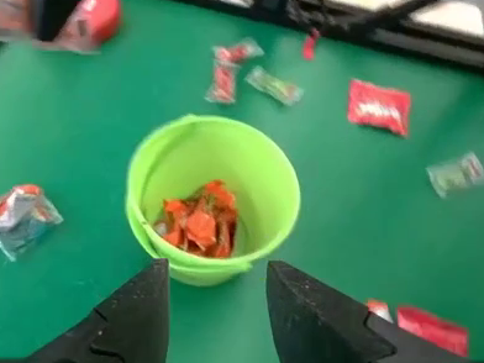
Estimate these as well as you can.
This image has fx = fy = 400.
Query: State whether the red packet at pixel (445, 333) appears left or right of the gripper.
Result: Right
Query: If I want the jaws centered on the red packet at pixel (445, 333) vertically in the wrist view, how far up or down do I go?
Result: Down by 19.9 centimetres
Query: how far do I still have to push forward to be even with the lime-green bowl at pixel (203, 148)
Result: 30.2 centimetres
Query: How far does the camera sit from the red packet at pixel (445, 333)?
Result: 39.7 centimetres
